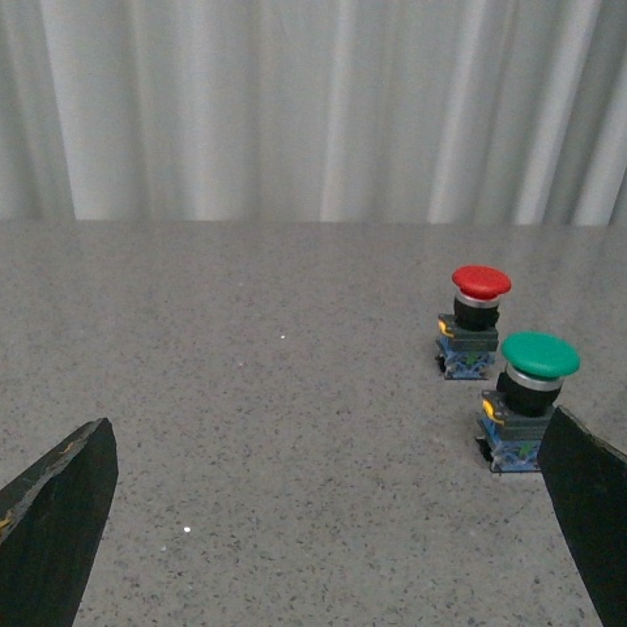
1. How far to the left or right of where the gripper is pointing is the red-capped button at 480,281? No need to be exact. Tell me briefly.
Something like 13 cm right.
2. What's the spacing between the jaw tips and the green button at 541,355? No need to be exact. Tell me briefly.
Roughly 21 cm.
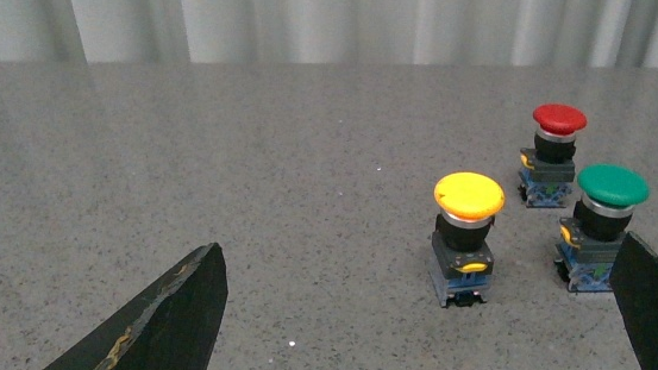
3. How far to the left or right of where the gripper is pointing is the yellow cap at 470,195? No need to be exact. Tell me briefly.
Something like 5 cm right.
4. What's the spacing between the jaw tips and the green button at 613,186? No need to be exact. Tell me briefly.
Roughly 21 cm.
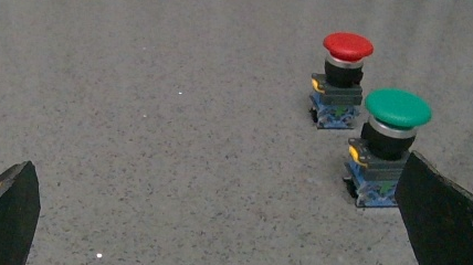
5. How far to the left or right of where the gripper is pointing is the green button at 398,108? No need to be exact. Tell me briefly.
Something like 13 cm right.
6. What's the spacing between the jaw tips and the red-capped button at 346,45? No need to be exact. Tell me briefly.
Roughly 28 cm.
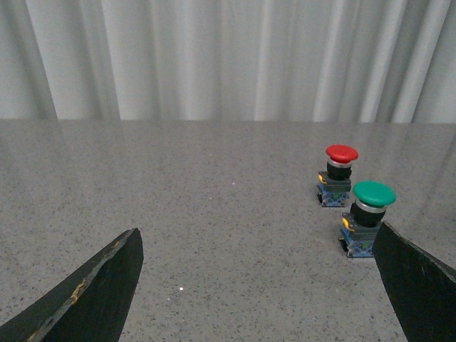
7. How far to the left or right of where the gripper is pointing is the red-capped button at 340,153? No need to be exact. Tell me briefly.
Something like 13 cm right.
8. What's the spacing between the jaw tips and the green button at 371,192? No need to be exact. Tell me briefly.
Roughly 21 cm.
